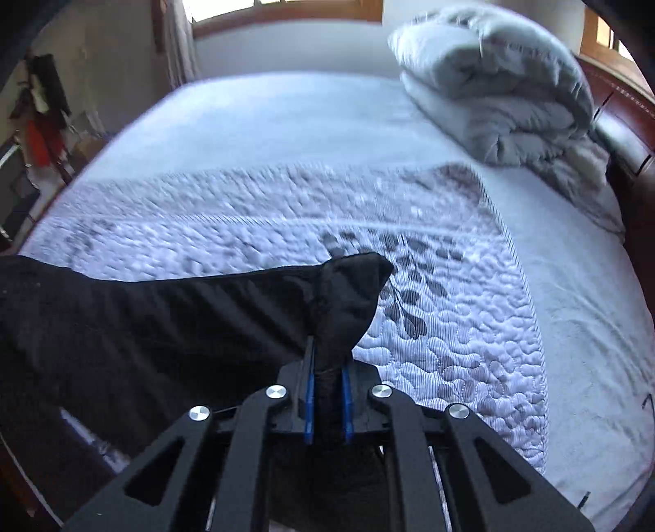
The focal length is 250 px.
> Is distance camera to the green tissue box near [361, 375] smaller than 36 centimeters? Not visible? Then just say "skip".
skip
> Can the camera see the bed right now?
Yes.
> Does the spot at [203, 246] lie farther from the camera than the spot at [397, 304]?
Yes.
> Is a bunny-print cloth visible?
No.
